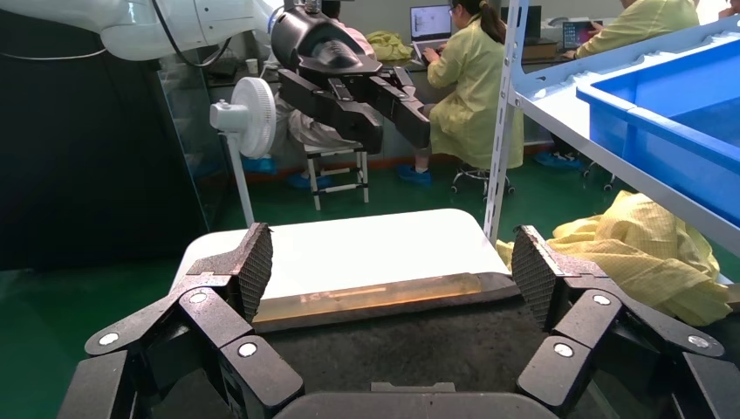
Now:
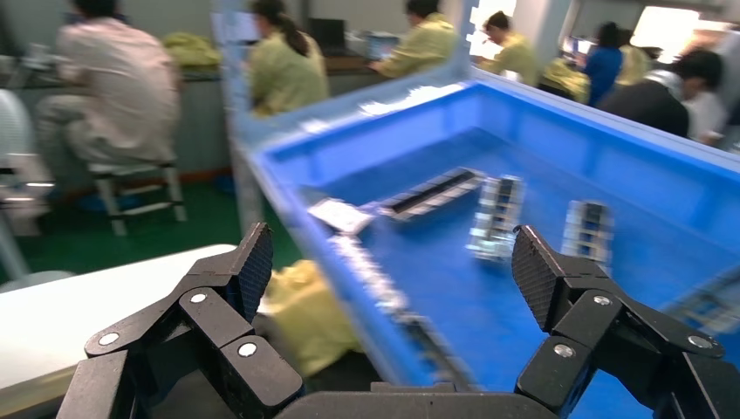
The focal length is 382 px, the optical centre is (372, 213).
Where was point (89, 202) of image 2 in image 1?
[295, 180]
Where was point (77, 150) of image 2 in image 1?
[295, 133]
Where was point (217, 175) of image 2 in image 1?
[397, 162]
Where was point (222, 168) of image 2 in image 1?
[401, 157]
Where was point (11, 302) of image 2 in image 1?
[292, 232]
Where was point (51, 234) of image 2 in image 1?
[268, 203]
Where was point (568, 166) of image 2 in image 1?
out of view
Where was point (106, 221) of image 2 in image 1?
[310, 196]
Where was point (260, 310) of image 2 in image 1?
[505, 270]
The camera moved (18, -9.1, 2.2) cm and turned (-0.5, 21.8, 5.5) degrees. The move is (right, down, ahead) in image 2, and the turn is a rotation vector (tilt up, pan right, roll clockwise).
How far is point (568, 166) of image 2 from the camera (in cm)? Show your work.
Match in image 1: out of view, so can't triangulate
Depth by eye ≈ 47.4 cm
